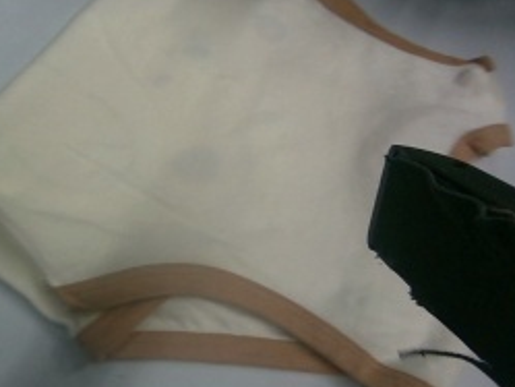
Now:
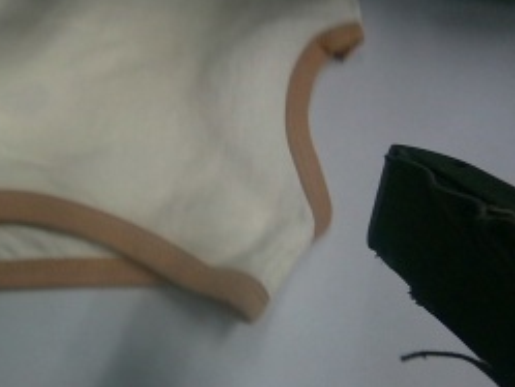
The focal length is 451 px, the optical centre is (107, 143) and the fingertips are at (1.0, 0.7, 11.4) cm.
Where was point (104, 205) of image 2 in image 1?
[280, 289]
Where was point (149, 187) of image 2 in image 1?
[321, 274]
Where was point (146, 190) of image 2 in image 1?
[318, 277]
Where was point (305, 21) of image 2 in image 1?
[453, 114]
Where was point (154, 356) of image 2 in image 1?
out of view
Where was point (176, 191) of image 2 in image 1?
[347, 282]
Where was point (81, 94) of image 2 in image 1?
[248, 166]
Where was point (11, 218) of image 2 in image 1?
[198, 293]
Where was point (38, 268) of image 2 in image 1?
[220, 342]
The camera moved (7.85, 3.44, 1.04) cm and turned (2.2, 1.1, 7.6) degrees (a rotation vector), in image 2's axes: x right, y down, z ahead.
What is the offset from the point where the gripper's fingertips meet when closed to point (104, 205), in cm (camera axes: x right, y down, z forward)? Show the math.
In image 1: (280, 289)
Lens distortion: small
With the camera's turn undone = (280, 289) rotated by (-2.2, -1.1, -7.6) degrees = (291, 283)
Disparity in x = 291 − 104 = 187 px
Pixels from centre = 291 − 107 = 184 px
Depth = (focal length × move right − pixels from centre × move ahead) ÷ disparity = (451 × 7.85 − 184 × 1.04) ÷ 187 = (3540.35 − 191.36) ÷ 187 = 3348.99 ÷ 187 = 17.9 cm
Right of the camera = (x − centre x) × depth ÷ focal length = (104 − 107) × 17.9 ÷ 451 = -0.1 cm
Down from the camera = (y − centre y) × depth ÷ focal length = (205 − 143) × 17.9 ÷ 451 = 2.5 cm
From the fingertips = (right, down, depth) − fingertips = (-0.1, 2.5, 17.9) − (1.0, 0.7, 11.4) = (-1.1, 1.8, 6.5) cm
Between the fingers? no
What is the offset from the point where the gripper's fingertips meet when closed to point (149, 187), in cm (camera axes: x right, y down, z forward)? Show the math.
In image 1: (321, 274)
Lens distortion: small
With the camera's turn undone = (321, 274) rotated by (-2.2, -1.1, -7.6) degrees = (329, 263)
Disparity in x = 329 − 149 = 180 px
Pixels from centre = 329 − 107 = 222 px
Depth = (focal length × move right − pixels from centre × move ahead) ÷ disparity = (451 × 7.85 − 222 × 1.04) ÷ 180 = (3540.35 − 230.88) ÷ 180 = 3309.47 ÷ 180 = 18.4 cm
Right of the camera = (x − centre x) × depth ÷ focal length = (149 − 107) × 18.4 ÷ 451 = 1.7 cm
Down from the camera = (y − centre y) × depth ÷ focal length = (187 − 143) × 18.4 ÷ 451 = 1.8 cm
From the fingertips = (right, down, depth) − fingertips = (1.7, 1.8, 18.4) − (1.0, 0.7, 11.4) = (0.7, 1.1, 7.0) cm
Between the fingers? no
